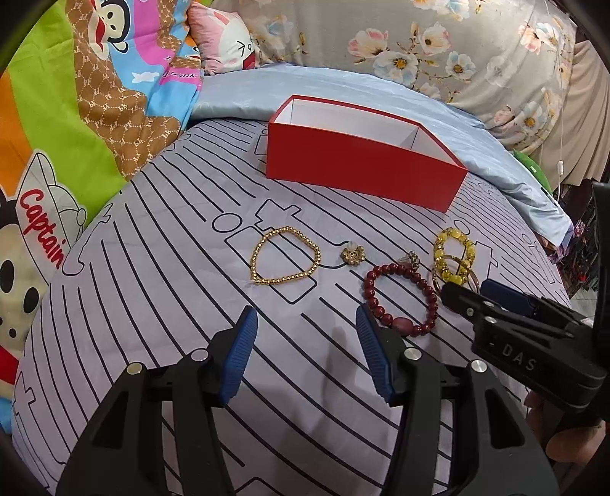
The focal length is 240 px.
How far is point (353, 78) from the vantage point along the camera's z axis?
0.825 metres

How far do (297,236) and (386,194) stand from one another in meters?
0.123

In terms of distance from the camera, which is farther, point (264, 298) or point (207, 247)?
point (207, 247)

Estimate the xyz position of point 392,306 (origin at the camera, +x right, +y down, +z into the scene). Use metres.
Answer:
(0.064, 0.043, 0.160)

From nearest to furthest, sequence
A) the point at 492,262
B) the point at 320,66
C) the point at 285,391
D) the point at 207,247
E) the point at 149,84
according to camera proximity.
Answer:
the point at 285,391 < the point at 207,247 < the point at 492,262 < the point at 149,84 < the point at 320,66

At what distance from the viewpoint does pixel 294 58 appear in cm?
84.7

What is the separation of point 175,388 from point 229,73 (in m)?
0.949

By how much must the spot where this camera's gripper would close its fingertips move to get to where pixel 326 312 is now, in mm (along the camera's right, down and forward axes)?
(15, 8, 20)

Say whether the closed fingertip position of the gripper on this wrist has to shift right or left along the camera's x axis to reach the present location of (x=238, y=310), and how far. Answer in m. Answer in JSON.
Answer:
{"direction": "left", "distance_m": 0.042}

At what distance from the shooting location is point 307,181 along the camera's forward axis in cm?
24.8

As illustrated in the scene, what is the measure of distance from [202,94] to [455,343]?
0.594m

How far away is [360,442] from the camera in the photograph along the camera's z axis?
94 mm

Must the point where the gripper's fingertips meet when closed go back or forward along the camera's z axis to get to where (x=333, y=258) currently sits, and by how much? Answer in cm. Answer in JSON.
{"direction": "forward", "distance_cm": 5.2}

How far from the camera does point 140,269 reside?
146mm

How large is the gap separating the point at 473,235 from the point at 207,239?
0.963 feet

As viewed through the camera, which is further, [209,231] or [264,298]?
[209,231]

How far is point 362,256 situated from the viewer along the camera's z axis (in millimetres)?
180

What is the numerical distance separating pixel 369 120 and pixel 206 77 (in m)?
0.626

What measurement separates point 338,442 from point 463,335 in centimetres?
12.5

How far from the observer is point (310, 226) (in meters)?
0.204

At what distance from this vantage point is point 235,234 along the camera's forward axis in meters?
0.184

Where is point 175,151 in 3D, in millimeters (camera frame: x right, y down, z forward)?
(-183, -136, 275)

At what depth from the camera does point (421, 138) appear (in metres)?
0.329

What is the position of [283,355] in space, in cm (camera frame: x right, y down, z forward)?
(-1.3, 6.3, 12.8)

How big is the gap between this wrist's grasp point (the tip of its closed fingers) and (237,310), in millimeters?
45

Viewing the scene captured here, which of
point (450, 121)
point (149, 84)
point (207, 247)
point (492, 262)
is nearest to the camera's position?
point (207, 247)
